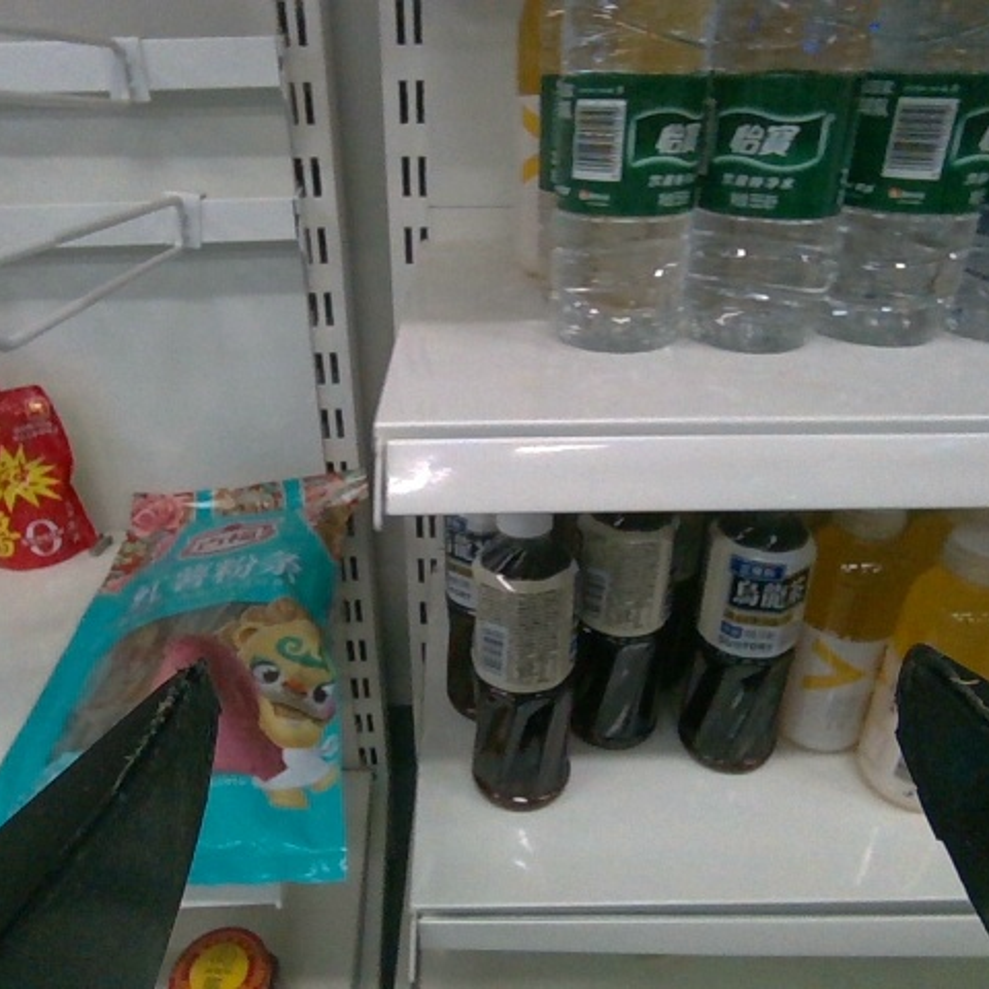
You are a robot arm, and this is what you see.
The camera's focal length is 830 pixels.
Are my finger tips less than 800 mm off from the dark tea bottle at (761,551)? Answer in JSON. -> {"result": true}
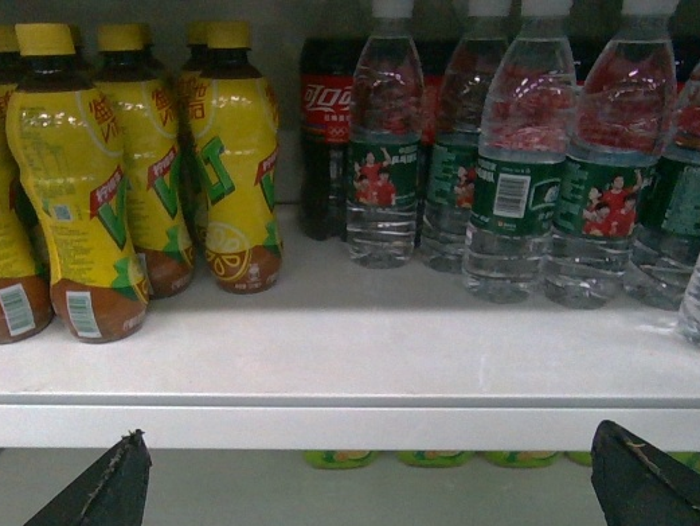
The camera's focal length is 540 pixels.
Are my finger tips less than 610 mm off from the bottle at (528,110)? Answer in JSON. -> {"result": true}
